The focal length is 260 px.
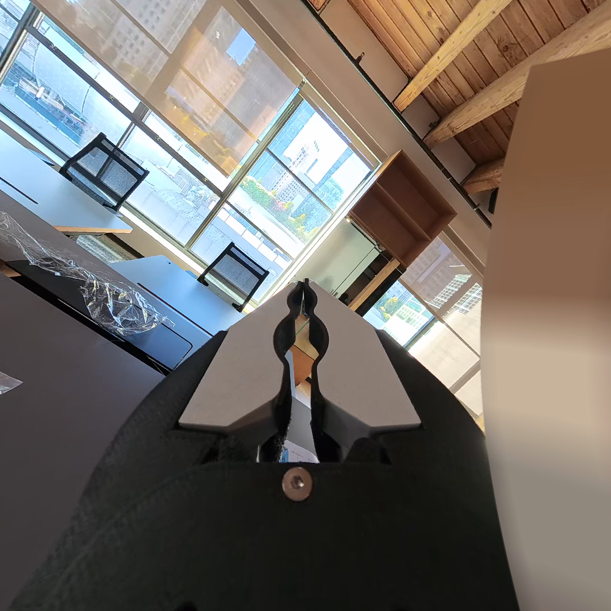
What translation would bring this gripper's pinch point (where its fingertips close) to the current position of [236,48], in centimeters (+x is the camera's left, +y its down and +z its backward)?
(73.3, -273.8, -258.9)

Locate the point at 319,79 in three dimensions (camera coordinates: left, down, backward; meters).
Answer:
(-0.141, -2.359, -2.678)

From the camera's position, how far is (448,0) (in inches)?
76.74

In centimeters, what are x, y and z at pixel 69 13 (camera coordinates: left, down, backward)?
(236.8, -293.0, -257.2)

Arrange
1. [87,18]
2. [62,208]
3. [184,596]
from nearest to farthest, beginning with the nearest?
[184,596]
[62,208]
[87,18]

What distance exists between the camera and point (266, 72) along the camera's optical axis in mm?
2799

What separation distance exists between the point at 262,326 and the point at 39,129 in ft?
14.773

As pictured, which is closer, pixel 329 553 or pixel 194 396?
pixel 329 553

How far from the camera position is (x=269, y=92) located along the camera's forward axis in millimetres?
2818

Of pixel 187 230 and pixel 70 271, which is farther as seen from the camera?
pixel 187 230

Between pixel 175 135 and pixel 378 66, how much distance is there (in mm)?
2360

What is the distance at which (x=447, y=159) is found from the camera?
3.013m

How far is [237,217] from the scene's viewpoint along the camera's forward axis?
329.3 cm

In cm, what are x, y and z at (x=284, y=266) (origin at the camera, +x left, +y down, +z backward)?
(28.6, -53.1, -352.0)

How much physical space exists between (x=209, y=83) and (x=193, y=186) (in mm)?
1082

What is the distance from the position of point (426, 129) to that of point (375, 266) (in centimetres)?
166.3

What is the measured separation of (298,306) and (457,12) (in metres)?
3.142

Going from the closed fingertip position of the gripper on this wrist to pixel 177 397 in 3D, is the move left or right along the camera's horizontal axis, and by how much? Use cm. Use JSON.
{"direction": "left", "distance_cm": 3.5}

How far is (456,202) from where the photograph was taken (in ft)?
10.081

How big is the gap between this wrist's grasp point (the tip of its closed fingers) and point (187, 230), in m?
3.602

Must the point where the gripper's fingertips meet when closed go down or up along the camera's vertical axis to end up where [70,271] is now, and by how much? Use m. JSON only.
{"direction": "up", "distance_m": 0.038}

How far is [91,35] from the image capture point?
2.636 meters

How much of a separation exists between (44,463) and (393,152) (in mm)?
3504

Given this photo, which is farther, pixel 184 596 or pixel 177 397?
pixel 177 397

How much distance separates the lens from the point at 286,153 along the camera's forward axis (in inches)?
123.18

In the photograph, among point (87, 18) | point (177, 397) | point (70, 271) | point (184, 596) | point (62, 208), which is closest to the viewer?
point (184, 596)

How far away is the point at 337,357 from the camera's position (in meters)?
0.084
